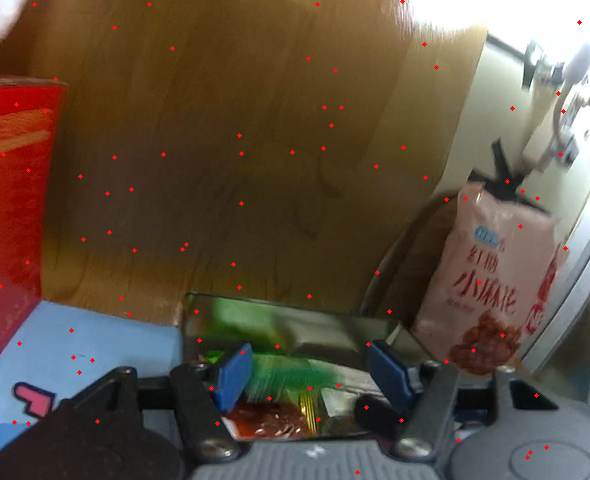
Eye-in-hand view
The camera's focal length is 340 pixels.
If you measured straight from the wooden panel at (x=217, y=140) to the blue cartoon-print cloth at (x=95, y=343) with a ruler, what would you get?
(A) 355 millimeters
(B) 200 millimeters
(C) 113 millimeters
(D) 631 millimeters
B
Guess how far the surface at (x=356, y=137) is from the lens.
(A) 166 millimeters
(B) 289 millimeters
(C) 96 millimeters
B
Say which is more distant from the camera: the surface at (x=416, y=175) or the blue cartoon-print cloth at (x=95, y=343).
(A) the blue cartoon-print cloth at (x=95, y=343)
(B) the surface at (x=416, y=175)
B
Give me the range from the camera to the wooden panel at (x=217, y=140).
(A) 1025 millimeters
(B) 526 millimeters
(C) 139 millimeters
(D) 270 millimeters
D
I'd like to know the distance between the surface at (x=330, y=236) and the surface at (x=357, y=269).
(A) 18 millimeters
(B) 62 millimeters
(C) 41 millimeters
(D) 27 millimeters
B
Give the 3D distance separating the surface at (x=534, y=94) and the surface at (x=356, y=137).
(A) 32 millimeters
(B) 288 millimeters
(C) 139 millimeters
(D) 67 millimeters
B
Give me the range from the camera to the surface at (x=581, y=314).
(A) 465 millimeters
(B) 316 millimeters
A
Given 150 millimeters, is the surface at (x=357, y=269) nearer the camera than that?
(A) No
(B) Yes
A
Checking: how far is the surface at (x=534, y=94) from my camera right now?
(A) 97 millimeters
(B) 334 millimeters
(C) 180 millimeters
B
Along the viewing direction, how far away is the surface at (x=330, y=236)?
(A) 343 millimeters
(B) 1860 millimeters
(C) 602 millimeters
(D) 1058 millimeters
A
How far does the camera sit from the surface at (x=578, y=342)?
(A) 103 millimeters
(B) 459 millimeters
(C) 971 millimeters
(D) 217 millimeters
B
